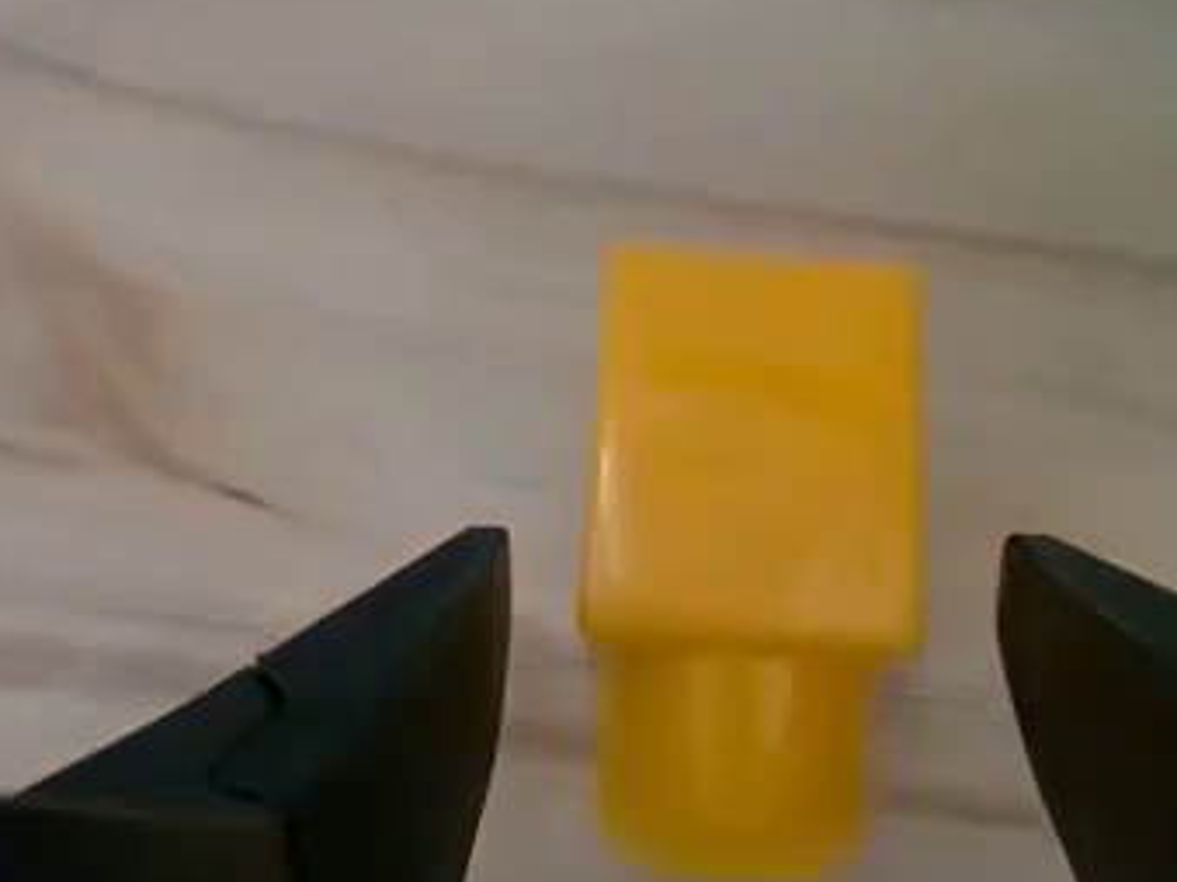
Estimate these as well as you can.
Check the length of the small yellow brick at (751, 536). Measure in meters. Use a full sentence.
Physically, the small yellow brick at (751, 536) is about 0.061 meters in length.
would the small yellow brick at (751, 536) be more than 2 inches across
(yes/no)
no
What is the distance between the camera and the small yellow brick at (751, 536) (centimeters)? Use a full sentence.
Measured from the camera, the small yellow brick at (751, 536) is 10.7 centimeters away.
